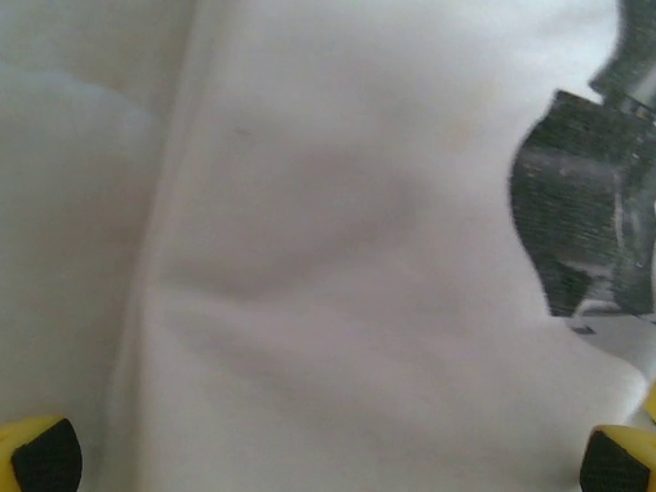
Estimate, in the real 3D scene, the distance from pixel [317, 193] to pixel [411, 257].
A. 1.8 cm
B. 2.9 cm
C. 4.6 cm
B
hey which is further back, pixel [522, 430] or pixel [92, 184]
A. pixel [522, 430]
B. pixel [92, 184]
A
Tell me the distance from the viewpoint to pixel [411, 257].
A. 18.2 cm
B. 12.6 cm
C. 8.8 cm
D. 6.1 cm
B
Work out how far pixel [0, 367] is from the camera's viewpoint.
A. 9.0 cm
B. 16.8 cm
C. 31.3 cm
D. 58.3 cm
A
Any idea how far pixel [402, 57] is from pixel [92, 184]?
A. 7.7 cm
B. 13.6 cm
A
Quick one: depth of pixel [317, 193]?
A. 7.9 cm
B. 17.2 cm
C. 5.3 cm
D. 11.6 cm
D
